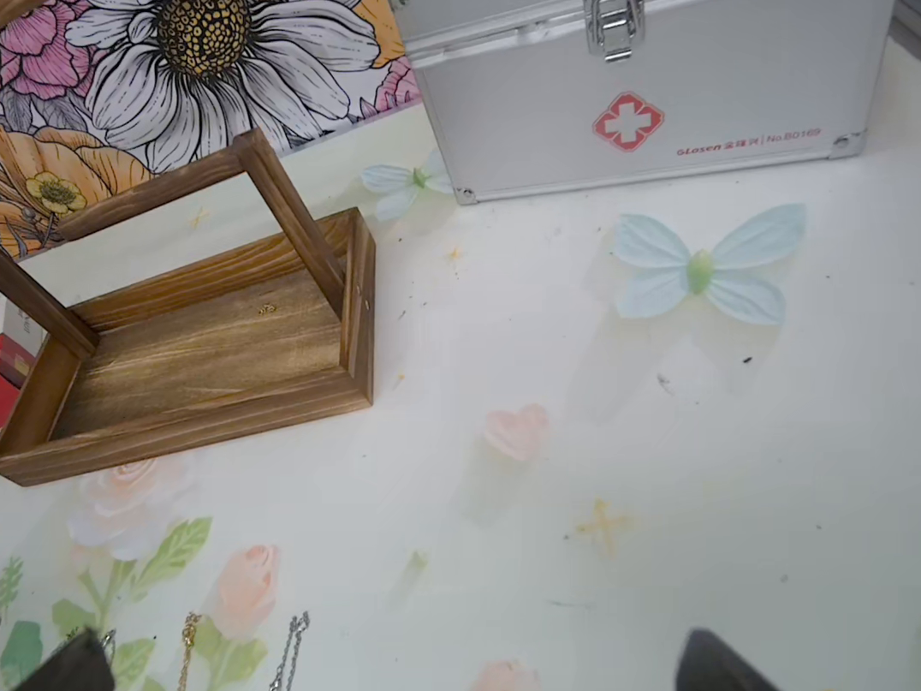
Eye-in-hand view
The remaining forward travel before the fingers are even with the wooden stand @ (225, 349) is 33 cm.
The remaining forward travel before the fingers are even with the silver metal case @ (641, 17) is 29 cm.
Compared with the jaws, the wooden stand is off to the left.
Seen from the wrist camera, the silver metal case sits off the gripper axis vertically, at 9 cm up.
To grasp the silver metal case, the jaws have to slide right.
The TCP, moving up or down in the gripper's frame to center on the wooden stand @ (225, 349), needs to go 12 cm down.
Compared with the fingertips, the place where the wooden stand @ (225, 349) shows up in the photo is higher.
